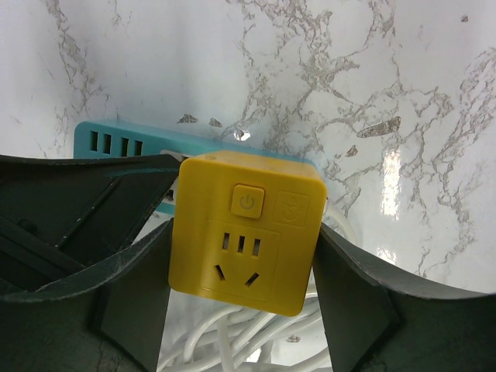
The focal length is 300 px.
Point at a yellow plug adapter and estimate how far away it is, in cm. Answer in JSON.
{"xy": [249, 217], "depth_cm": 12.0}
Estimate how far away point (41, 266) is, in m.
0.11
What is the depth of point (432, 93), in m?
0.18
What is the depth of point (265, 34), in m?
0.19
